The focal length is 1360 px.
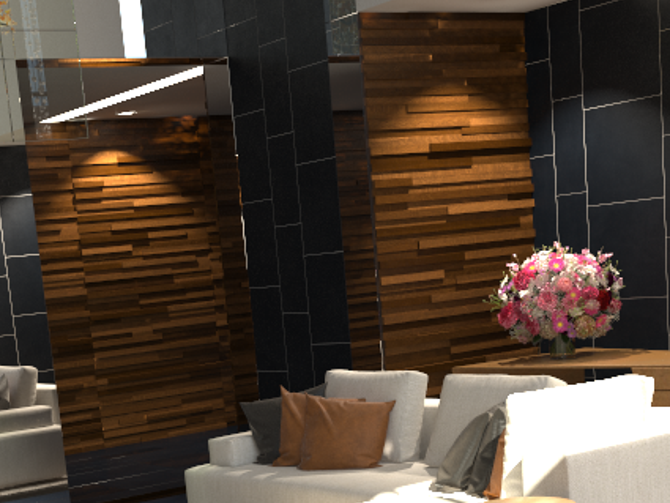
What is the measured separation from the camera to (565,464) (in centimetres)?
504

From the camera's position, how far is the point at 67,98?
7.66 m

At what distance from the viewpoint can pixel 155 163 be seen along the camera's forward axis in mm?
12398

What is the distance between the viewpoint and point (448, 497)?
18.6 ft

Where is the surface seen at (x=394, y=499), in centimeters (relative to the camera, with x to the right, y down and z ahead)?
(25, 100, 553)

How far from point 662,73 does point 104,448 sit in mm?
5900

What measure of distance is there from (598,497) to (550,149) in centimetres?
414

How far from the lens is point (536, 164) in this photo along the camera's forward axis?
9.06m

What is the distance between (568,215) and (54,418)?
344 centimetres

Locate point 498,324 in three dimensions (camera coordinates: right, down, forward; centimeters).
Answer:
(103, 47, 886)

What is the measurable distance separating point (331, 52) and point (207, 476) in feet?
9.14

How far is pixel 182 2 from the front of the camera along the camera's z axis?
9224mm

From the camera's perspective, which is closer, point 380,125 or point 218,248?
point 380,125

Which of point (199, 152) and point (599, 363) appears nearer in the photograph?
point (599, 363)

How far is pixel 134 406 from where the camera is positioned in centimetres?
1210

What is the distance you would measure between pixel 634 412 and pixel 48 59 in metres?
3.80

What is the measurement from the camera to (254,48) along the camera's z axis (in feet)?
30.1

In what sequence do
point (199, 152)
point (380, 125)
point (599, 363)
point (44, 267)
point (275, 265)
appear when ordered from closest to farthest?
point (599, 363)
point (380, 125)
point (275, 265)
point (44, 267)
point (199, 152)

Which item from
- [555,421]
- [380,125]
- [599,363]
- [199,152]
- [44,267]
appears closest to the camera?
[555,421]

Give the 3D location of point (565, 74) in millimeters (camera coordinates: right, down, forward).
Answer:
(1371, -1014, 8845)

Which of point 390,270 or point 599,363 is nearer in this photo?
point 599,363

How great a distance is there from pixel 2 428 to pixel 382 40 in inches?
126

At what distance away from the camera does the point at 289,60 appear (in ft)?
29.1
